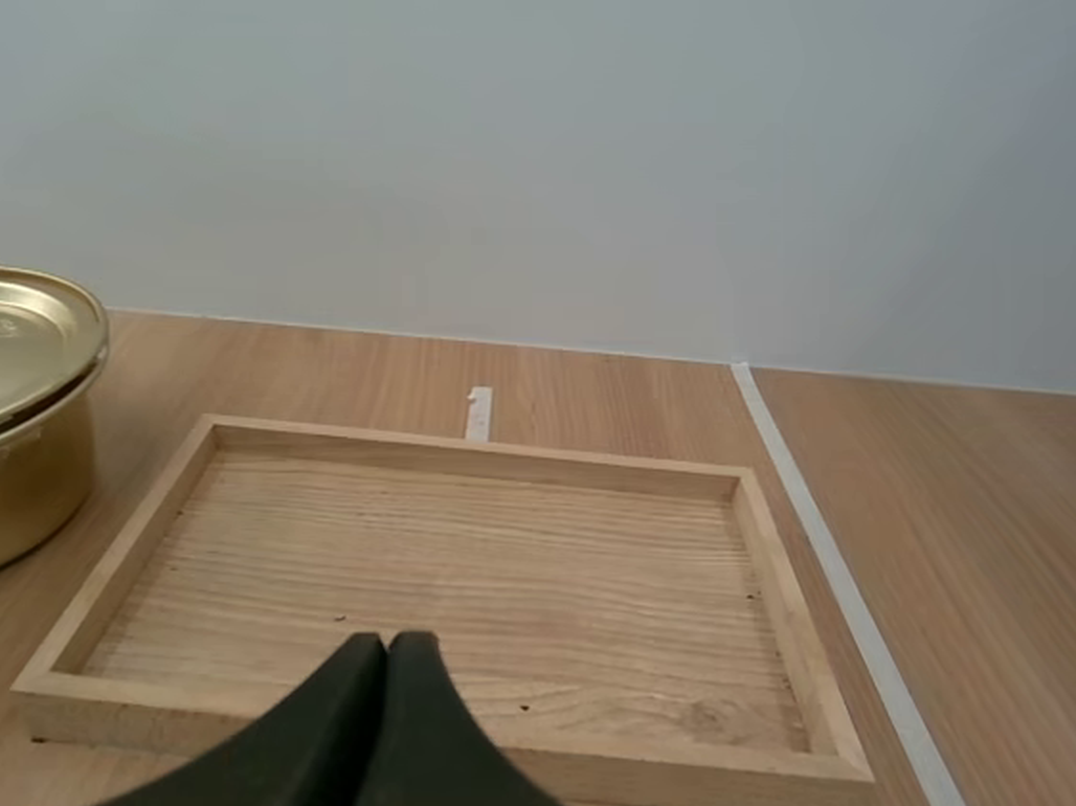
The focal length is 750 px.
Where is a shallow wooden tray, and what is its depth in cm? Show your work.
Pixel: (613, 604)
Edge pixels: (89, 576), (822, 650)
Size in the image = sqrt((822 - 89)^2 + (650 - 576)^2) = 737 px
Actual size ≈ 26.2 cm
Distance = focal length * actual size / size in the image = 750 * 26.2 / 737 = 26.7 cm
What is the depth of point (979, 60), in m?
0.377
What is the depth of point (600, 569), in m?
0.310
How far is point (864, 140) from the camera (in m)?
0.402
